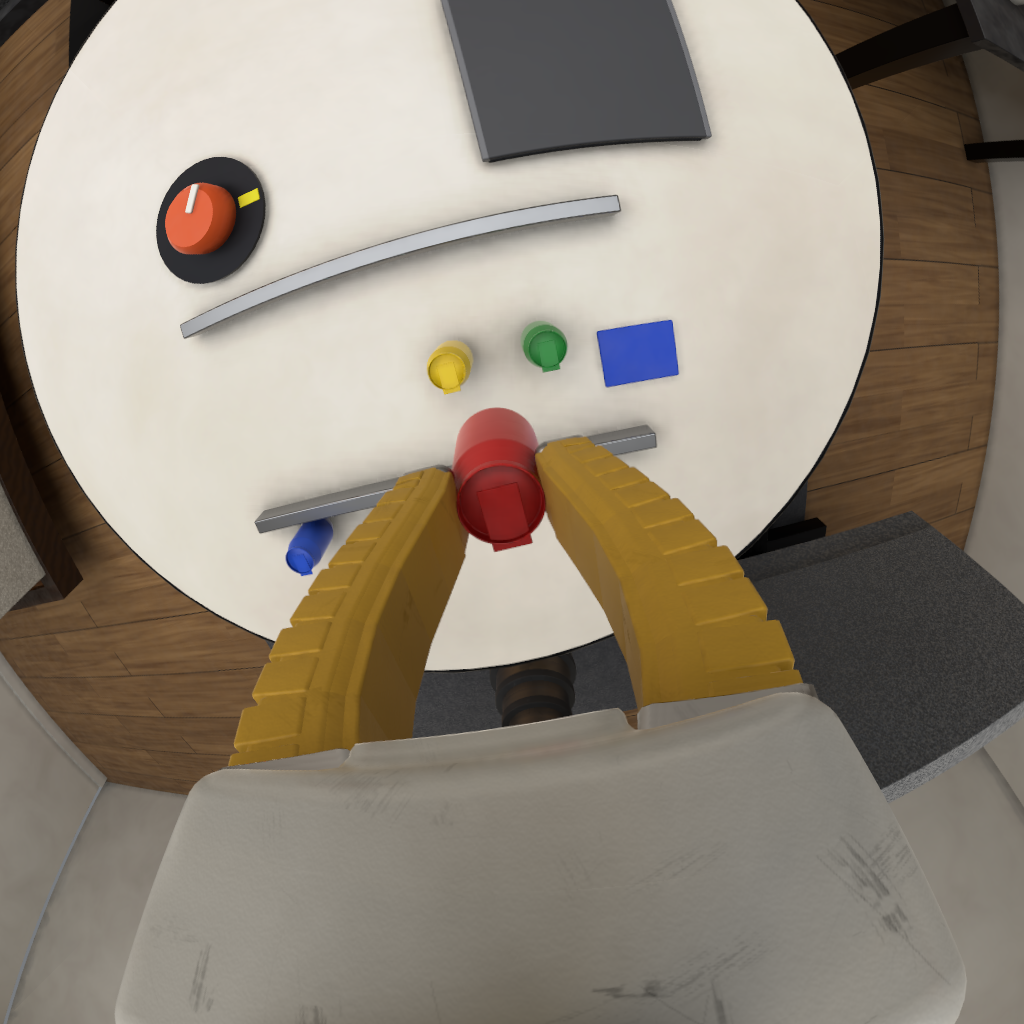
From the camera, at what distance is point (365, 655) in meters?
0.086

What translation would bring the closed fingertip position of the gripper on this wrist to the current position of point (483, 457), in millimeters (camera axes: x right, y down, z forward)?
(-6, -12, -9)

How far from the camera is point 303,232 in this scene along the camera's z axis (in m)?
0.363

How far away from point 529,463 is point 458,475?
0.96 inches

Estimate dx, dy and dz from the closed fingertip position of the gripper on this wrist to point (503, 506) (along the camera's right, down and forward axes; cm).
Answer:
(0.1, 0.5, -0.7)

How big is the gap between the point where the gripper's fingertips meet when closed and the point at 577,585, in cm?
39.6

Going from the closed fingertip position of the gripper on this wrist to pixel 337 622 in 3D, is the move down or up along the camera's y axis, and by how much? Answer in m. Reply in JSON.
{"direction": "down", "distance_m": 0.029}

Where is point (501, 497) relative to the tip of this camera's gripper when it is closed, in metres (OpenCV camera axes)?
(0.000, 0.002, -0.008)

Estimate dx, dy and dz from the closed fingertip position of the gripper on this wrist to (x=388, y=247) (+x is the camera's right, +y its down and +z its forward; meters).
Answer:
(-0.099, -0.214, 0.184)

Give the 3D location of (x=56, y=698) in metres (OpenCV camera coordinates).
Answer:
(-2.639, 1.081, 1.758)

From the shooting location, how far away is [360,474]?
0.475m

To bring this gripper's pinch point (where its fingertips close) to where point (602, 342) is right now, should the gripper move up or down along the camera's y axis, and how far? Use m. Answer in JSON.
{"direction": "up", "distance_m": 0.149}

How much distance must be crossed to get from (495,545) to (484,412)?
0.205ft

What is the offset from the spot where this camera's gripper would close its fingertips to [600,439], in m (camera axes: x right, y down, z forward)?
(0.087, -0.062, 0.280)

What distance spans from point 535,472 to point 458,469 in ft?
0.087

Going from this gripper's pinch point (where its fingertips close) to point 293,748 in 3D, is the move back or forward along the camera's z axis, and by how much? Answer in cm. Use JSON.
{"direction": "back", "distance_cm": 10.4}

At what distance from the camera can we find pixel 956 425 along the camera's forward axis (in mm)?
1210

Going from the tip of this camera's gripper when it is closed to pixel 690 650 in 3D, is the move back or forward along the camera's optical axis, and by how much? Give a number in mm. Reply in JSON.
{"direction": "back", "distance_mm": 100}

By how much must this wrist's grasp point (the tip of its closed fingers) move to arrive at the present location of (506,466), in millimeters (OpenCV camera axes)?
(2, -8, -12)

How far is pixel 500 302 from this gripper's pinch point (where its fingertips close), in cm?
29.7
